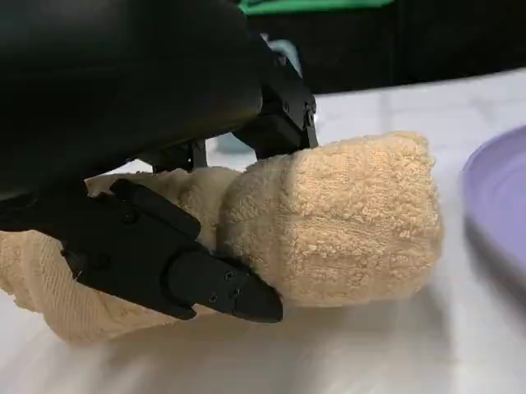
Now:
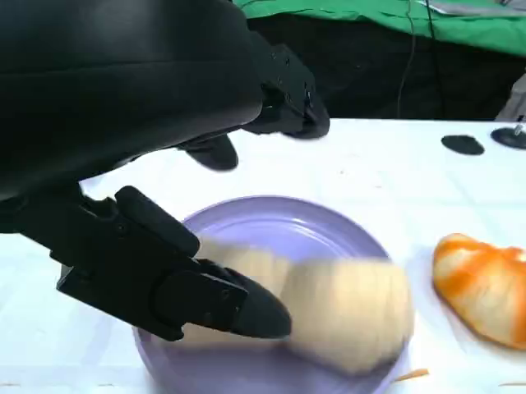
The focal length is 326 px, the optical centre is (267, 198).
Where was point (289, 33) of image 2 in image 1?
out of view
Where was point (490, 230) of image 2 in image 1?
out of view
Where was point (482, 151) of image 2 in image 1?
out of view
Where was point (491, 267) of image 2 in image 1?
out of view
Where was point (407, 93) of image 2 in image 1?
out of view
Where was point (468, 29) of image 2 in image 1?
out of view
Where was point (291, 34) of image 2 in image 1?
out of view
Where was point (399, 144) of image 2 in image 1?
out of view
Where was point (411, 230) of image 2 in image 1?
out of view
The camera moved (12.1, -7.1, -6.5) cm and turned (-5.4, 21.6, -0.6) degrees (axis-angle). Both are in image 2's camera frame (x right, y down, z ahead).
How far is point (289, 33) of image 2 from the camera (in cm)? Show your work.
In image 1: out of view, so can't triangulate
Depth by eye ≈ 75.6 cm
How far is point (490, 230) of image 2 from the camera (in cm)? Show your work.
In image 1: out of view, so can't triangulate
Depth by eye ≈ 32.6 cm
